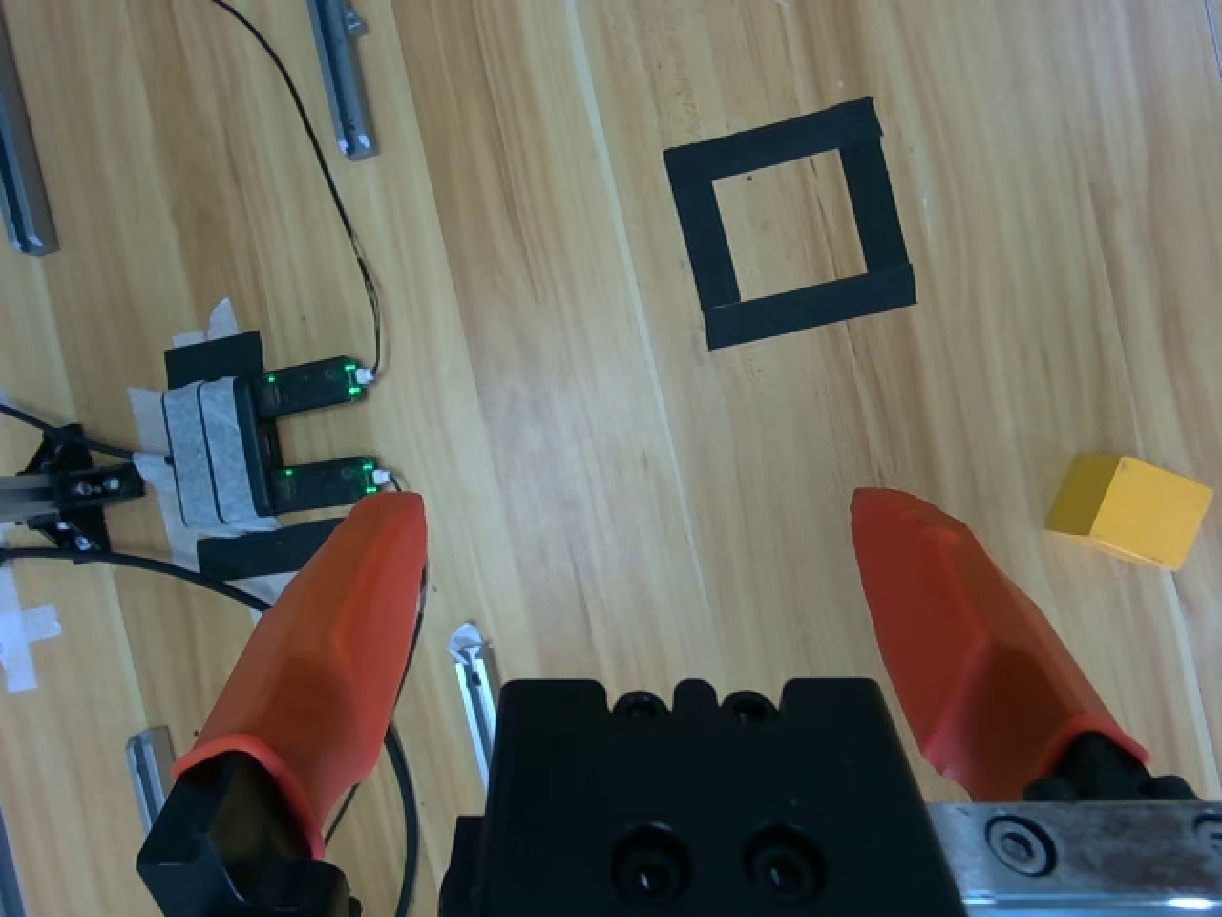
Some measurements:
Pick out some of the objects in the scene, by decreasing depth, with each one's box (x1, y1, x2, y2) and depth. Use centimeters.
1. metal rail: [126, 726, 174, 833], 40.3 cm
2. black tape square: [199, 518, 342, 581], 39.4 cm
3. black metal bracket: [17, 424, 145, 552], 39.0 cm
4. metal rail: [449, 623, 498, 791], 37.9 cm
5. black metal bracket: [307, 0, 376, 160], 36.9 cm
6. black tape square: [664, 97, 916, 350], 35.9 cm
7. yellow block: [1046, 455, 1212, 569], 31.5 cm
8. black metal bracket: [439, 678, 964, 917], 7.2 cm

